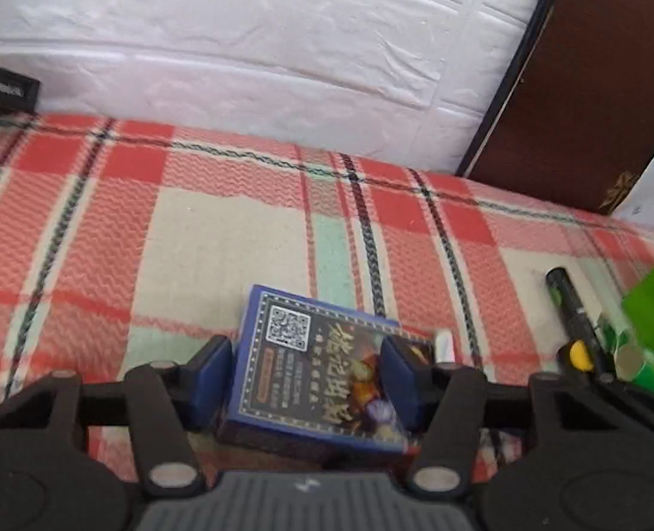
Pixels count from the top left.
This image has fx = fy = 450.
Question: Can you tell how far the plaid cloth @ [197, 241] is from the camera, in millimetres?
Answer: 187 mm

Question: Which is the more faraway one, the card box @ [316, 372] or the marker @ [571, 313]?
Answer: the marker

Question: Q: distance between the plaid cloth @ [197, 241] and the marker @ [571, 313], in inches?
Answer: 7.7 in

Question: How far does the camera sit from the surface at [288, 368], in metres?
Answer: 0.132 m

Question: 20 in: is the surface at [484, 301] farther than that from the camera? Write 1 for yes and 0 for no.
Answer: 0

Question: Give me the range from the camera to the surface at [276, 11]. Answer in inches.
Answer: 8.5 in

